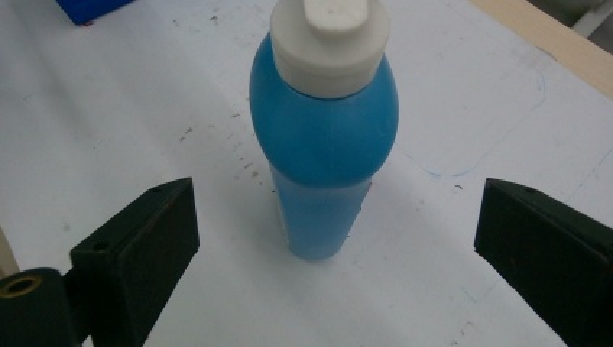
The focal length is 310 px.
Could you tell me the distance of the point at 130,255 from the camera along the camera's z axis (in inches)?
2.48

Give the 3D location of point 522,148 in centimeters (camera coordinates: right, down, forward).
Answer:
(19.5, -2.3, 27.9)

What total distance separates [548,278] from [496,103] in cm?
27.4

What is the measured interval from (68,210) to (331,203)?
0.25 meters

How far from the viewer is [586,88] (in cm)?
30.4

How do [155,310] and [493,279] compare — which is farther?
[493,279]

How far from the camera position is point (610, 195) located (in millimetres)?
261

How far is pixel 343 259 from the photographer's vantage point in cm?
24.1

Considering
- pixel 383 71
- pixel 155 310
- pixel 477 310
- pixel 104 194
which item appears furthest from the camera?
pixel 104 194

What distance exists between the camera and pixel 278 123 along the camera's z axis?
0.10 metres

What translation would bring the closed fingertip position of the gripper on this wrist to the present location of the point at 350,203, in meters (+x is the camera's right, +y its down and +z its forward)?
(0.009, 0.003, 0.014)

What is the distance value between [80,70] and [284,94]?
32.2 cm

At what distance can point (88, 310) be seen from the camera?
0.06 metres

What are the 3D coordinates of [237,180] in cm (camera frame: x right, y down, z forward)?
(-5.7, 0.5, 26.7)

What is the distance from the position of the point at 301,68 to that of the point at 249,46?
0.906 feet

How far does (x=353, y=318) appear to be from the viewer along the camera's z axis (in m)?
0.23

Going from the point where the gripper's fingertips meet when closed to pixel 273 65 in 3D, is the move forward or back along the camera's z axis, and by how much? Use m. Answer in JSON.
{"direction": "back", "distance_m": 0.018}

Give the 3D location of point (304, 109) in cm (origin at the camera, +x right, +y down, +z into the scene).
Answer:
(0.0, -1.9, 9.2)

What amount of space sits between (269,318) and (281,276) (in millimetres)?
30

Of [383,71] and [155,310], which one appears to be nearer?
[155,310]

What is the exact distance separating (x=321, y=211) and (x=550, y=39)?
0.38 meters

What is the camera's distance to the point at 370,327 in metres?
0.22

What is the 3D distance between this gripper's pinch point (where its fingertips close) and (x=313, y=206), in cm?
1.2

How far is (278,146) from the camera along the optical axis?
0.10 meters

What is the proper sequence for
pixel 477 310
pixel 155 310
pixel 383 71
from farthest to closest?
pixel 477 310
pixel 383 71
pixel 155 310

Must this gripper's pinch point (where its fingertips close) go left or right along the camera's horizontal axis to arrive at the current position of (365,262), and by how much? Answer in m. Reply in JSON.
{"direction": "right", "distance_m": 0.037}

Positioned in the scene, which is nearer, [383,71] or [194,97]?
[383,71]
